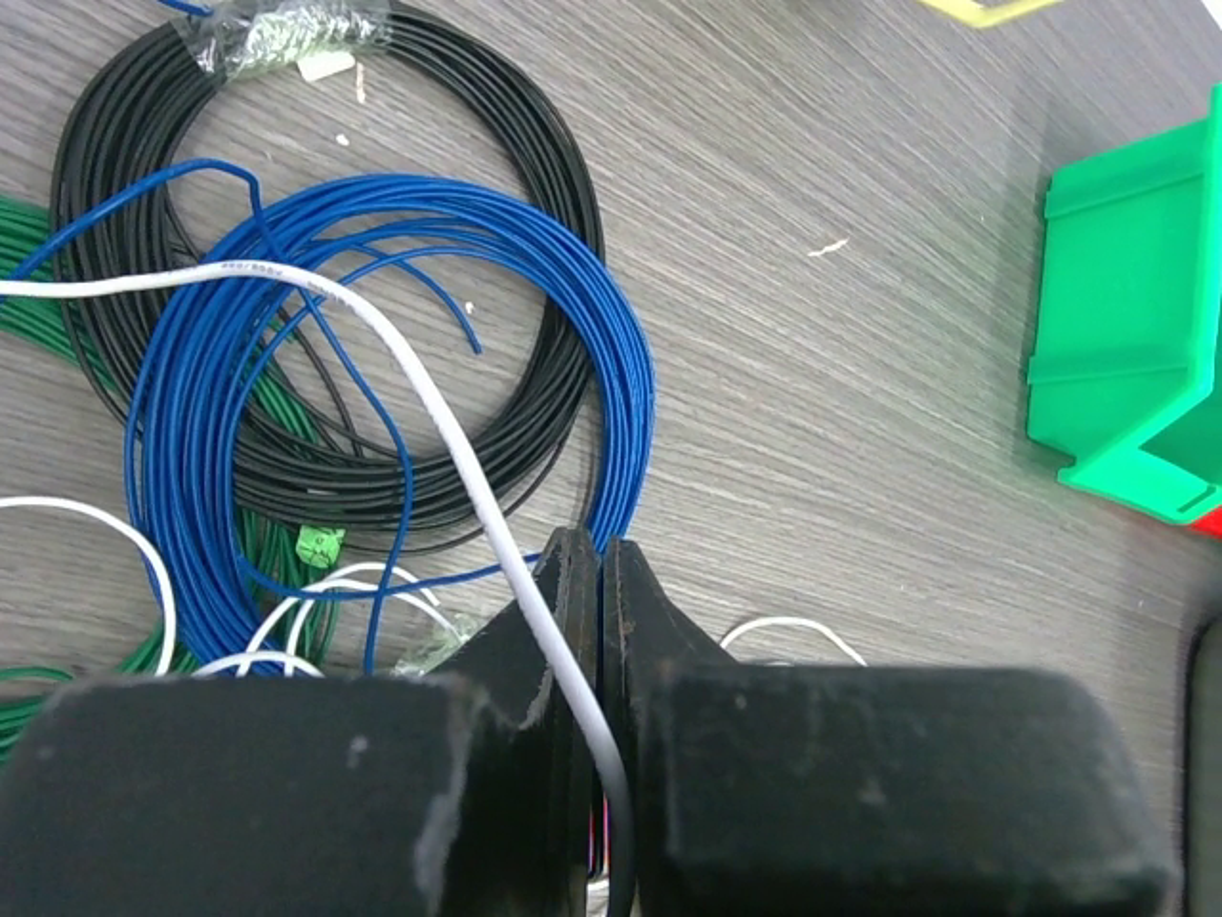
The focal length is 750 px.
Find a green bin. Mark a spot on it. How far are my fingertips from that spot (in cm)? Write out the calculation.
Where the fingertips would meet: pixel (596, 554), depth ≈ 14.9 cm
Green bin: pixel (1127, 400), depth ≈ 32.9 cm
Ahead = object depth - fingertip depth = 32.9 - 14.9 = 18.0 cm
Right of the fingertips ≈ 23.2 cm
Down from the fingertips ≈ -4.6 cm
Total distance = √(ahead² + right² + down²) = √(18.0² + 23.2² + (-4.6)²) = 29.7 cm
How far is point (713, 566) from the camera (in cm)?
26.6
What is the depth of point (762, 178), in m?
0.284
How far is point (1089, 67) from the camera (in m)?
0.418
